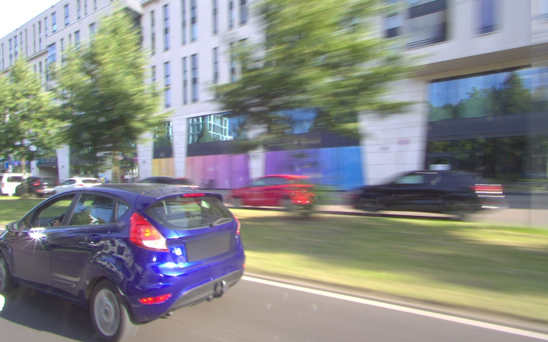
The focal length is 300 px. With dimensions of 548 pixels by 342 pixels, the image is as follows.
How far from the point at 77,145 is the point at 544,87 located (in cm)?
1723

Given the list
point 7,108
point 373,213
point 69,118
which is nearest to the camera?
point 373,213

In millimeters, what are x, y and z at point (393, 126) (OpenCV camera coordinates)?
(7945, -2810, 20195)

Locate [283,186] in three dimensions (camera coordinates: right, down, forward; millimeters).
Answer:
(393, 604, 11909)

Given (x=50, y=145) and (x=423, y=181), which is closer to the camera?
(x=423, y=181)

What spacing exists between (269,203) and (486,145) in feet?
46.0

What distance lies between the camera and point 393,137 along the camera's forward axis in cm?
2020

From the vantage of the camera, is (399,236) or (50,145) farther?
(50,145)

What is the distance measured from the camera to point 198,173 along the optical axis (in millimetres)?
29616

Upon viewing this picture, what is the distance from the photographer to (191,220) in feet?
8.56

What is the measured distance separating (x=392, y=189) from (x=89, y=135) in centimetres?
1240

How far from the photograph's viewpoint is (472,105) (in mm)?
18134

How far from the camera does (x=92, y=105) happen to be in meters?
12.9

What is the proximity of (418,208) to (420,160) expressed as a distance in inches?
445

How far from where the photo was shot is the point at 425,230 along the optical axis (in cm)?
740

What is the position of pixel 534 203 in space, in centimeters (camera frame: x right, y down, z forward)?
(1160, 140, 1353)

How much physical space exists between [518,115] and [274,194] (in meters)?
14.9

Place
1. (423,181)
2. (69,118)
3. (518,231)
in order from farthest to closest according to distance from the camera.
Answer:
(69,118) → (423,181) → (518,231)

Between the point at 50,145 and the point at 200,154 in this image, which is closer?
the point at 50,145

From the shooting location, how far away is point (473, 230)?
286 inches

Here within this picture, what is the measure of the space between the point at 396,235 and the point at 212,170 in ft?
76.8

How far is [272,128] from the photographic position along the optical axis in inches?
377

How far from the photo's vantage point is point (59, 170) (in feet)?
167
